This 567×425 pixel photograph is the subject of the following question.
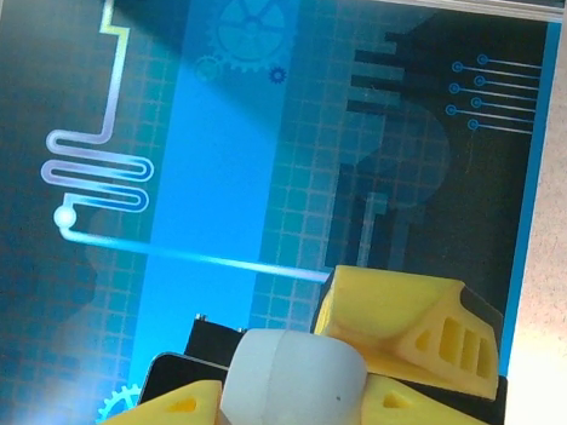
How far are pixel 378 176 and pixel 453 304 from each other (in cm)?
68.7

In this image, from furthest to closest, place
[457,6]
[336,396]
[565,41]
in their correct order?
[457,6] → [565,41] → [336,396]

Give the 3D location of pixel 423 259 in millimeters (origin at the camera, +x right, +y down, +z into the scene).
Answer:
(231, 78, 780)

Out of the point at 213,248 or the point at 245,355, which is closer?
the point at 245,355

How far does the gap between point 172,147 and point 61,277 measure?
301 millimetres

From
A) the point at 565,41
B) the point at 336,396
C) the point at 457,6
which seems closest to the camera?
the point at 336,396

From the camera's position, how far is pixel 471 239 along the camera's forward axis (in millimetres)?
778

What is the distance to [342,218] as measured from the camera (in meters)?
0.79

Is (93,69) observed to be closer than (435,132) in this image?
No

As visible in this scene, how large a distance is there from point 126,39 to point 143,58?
1.88 inches

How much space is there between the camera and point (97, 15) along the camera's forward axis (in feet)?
2.79

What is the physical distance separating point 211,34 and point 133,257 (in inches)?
16.13

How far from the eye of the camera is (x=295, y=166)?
80.7 centimetres

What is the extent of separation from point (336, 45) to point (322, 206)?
0.904 ft

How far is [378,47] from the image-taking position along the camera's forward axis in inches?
31.90

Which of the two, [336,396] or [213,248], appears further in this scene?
[213,248]

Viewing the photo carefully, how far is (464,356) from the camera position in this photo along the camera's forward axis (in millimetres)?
126

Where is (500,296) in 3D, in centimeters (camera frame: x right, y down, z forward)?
(35.6, 13.7, 76.9)

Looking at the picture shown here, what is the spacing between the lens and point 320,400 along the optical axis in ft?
0.25

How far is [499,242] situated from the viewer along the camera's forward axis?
0.78m

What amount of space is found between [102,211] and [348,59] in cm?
49.7

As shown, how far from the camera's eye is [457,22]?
2.638ft

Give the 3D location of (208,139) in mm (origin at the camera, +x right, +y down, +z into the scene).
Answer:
(-128, -124, 821)
